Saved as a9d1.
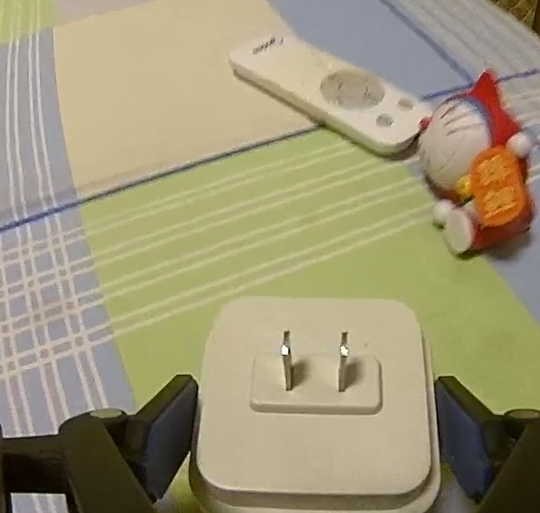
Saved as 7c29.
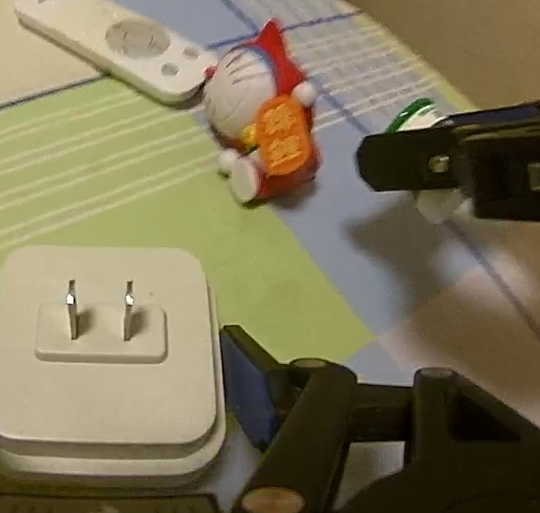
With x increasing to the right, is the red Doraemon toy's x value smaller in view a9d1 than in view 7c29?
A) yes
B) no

B) no

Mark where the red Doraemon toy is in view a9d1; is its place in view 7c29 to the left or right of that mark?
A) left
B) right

A) left

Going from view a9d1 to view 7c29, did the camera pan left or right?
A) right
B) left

A) right

